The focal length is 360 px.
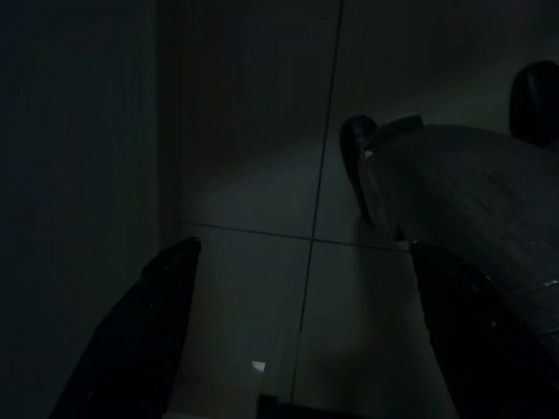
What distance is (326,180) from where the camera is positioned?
2.071ft

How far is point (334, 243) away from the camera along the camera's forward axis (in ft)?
2.180

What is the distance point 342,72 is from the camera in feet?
1.900

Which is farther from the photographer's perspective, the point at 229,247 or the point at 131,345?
the point at 229,247

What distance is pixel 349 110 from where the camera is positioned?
0.595 m

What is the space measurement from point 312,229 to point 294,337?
0.239 m

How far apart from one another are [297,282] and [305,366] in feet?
0.642

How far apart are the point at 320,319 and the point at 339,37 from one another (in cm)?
51.7

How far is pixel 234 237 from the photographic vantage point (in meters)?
0.681

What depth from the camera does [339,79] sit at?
583 mm

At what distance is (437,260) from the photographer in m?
0.093

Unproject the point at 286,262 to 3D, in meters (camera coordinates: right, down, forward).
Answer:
(0.008, 0.103, 0.686)

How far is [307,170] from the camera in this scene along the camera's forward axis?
0.629m

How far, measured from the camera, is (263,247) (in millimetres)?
682

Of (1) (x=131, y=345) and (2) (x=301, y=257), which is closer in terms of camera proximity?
(1) (x=131, y=345)

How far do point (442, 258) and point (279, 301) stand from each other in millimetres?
643

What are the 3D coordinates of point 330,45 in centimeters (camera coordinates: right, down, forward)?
(7.7, -26.1, 56.8)

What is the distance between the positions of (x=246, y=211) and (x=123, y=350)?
59.5cm

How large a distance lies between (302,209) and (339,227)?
7.5cm

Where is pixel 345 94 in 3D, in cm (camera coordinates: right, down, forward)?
(10.4, -18.9, 58.9)

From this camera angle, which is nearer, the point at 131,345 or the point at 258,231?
the point at 131,345
